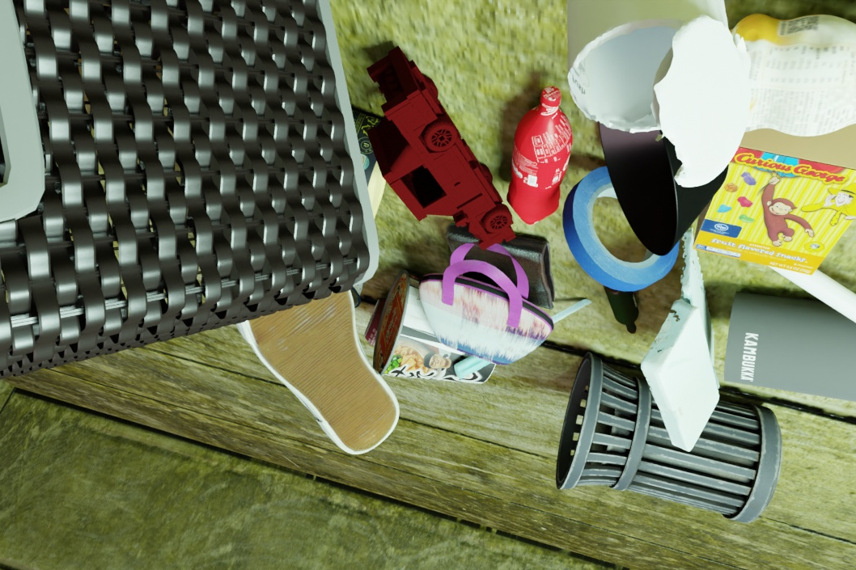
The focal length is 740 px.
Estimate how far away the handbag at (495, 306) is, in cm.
71.0
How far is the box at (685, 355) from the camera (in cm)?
65.3
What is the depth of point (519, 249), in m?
0.728
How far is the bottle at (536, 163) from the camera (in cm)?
54.8
